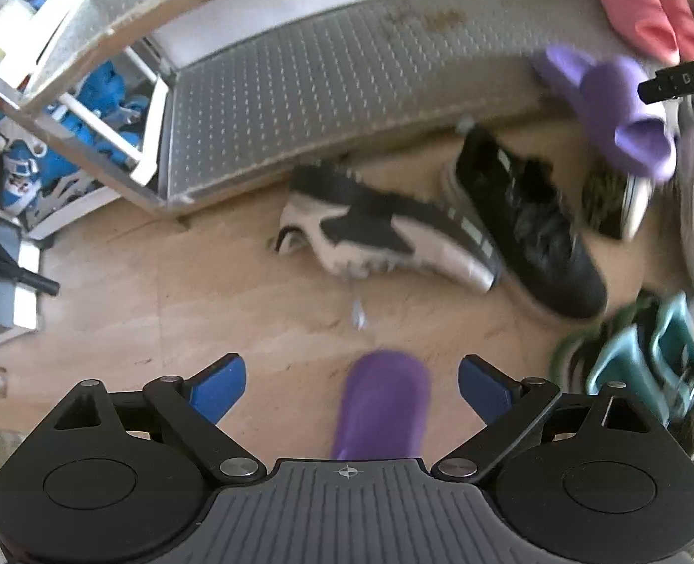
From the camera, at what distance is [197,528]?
0.149 ft

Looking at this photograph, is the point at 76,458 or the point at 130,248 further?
the point at 130,248

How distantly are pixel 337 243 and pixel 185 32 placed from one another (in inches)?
18.37

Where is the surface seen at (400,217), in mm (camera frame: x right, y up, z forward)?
(51, 61, 344)

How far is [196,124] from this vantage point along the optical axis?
484 mm

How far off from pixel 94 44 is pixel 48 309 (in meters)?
0.564

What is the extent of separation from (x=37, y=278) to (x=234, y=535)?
2.337 ft

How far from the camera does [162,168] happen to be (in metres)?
0.474

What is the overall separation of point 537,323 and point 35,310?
83.9 centimetres

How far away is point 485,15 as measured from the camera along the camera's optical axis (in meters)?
0.427

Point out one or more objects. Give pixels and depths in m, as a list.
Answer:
- metal shoe rack (345, 86): 0.438 m
- black-and-white sneaker (385, 240): 0.348 m
- black sneaker (534, 240): 0.316 m

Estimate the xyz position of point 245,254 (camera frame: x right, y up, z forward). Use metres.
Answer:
(-0.130, 0.035, 0.465)

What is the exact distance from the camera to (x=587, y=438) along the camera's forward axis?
6.3 centimetres

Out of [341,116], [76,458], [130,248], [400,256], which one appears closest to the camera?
[76,458]

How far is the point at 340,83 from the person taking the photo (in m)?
0.441

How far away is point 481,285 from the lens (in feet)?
1.055

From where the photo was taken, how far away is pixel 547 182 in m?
0.303

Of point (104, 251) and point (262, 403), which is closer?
point (262, 403)
